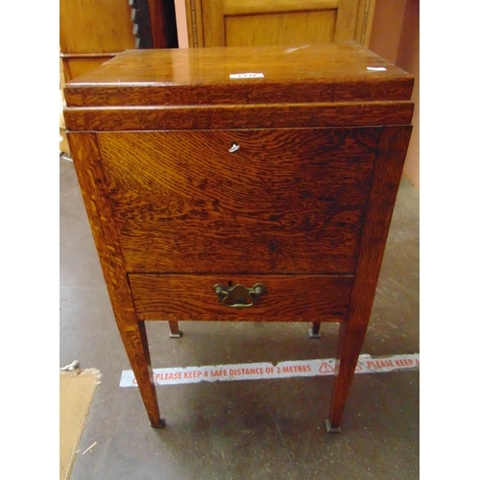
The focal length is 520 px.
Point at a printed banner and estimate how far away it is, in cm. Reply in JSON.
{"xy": [270, 371], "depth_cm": 115.0}
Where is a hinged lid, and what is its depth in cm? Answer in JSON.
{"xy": [241, 77], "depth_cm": 68.5}
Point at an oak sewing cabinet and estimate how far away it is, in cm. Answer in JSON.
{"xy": [240, 189], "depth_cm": 71.2}
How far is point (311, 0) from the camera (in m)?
1.418
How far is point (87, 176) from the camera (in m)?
0.710
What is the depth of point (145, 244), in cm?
76.2
